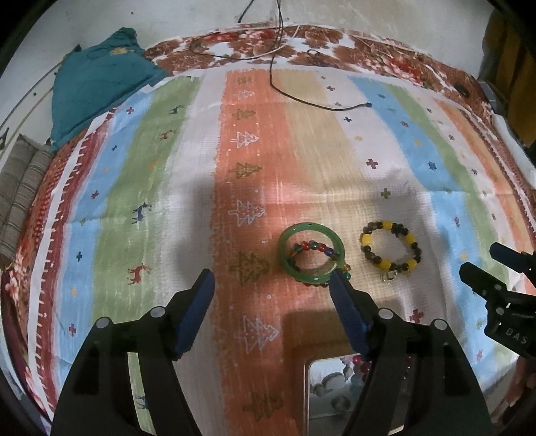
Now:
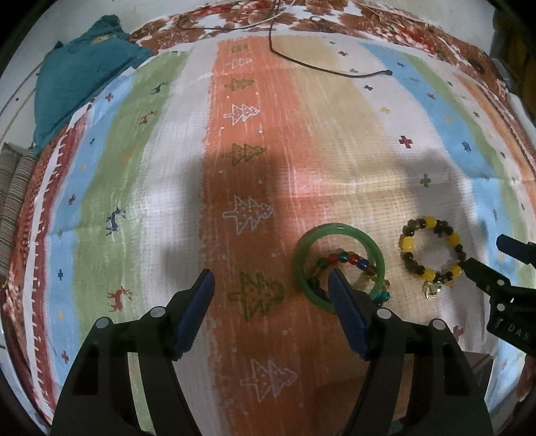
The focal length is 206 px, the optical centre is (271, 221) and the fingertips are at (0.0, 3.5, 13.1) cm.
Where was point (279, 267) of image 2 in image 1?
[267, 250]
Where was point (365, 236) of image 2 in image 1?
[332, 232]
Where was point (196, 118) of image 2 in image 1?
[209, 140]
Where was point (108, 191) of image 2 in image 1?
[135, 190]
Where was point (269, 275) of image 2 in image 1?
[260, 254]
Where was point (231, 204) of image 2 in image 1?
[234, 206]
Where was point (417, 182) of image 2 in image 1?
[378, 195]
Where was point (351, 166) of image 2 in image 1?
[324, 182]
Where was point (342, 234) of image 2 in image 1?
[314, 230]
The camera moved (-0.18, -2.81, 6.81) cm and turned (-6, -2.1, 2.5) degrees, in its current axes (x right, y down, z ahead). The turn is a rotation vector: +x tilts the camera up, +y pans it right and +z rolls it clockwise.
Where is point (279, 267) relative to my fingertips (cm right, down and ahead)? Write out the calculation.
Match in image 1: (267, 250)
Lens distortion: small
With the camera's turn undone = (267, 250) rotated by (6, 2.1, -2.5) degrees = (275, 228)
Shift in y = 228 − 267 = -39 px
Pixels from centre = 228 − 221 = 7 px
Depth = (focal length × move down − pixels from centre × move ahead) ÷ shift = (206 × (-2.81) − 7 × 6.81) ÷ (-39) = (-578.86 − 47.67) ÷ (-39) = -626.53 ÷ (-39) = 16.1 cm
Right of the camera = (x − centre x) × depth ÷ focal length = (279 − 271) × 16.1 ÷ 206 = 0.6 cm
Down from the camera = (y − centre y) × depth ÷ focal length = (267 − 221) × 16.1 ÷ 206 = 3.6 cm
Offset = (right, down, depth) − fingertips = (0.6, 3.6, 16.1) − (0.0, 3.5, 13.1) = (0.6, 0.1, 3.0) cm
Would closing now pinch that exact spot? no
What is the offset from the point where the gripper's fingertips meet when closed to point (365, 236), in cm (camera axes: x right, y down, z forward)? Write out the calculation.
Match in image 1: (332, 232)
Lens distortion: small
With the camera's turn undone = (332, 232) rotated by (6, 2.1, -2.5) degrees = (340, 208)
Shift in y = 208 − 236 = -28 px
Pixels from centre = 208 − 221 = -13 px
Depth = (focal length × move down − pixels from centre × move ahead) ÷ shift = (206 × (-2.81) − (-13) × 6.81) ÷ (-28) = (-578.86 − (-88.53)) ÷ (-28) = -490.33 ÷ (-28) = 17.5 cm
Right of the camera ≈ 8.6 cm
Down from the camera ≈ 1.4 cm
Offset = (right, down, depth) − fingertips = (8.6, 1.4, 17.5) − (0.0, 3.5, 13.1) = (8.6, -2.1, 4.4) cm
Would closing now pinch that exact spot? no
